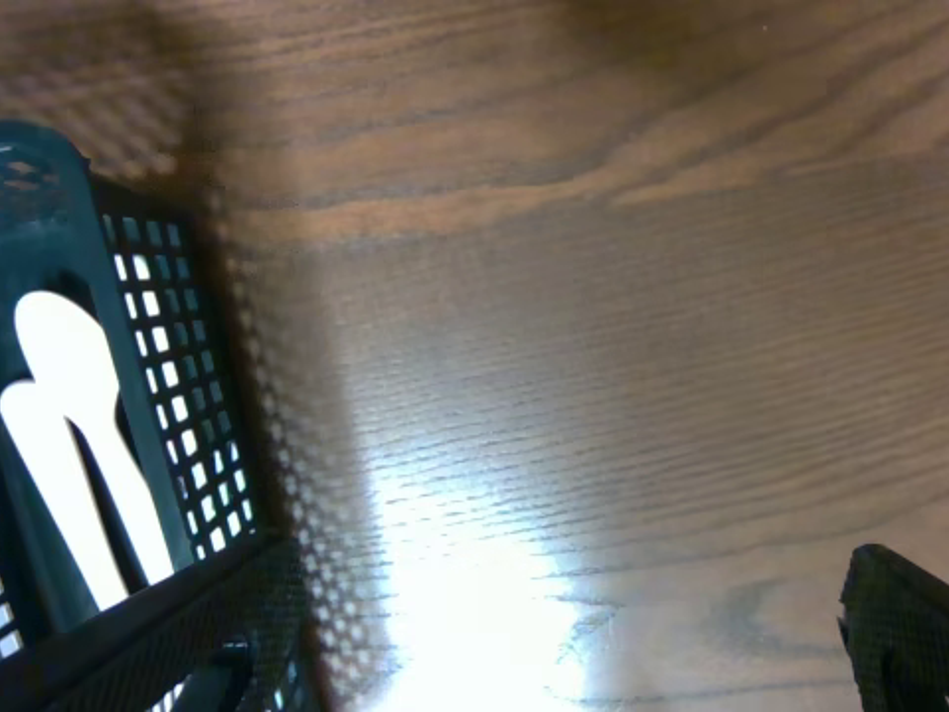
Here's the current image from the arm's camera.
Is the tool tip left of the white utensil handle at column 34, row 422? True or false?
False
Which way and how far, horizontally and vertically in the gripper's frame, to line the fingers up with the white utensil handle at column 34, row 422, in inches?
left: 8.5 / down: 2.4
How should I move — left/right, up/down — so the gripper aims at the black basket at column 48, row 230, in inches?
left: 8.2 / up: 0.4
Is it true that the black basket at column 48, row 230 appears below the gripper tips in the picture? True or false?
False
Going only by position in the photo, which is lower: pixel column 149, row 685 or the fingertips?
Pixel column 149, row 685
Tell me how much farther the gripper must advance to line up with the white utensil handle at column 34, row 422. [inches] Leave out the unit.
5.8
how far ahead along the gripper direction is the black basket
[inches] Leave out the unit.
6.9
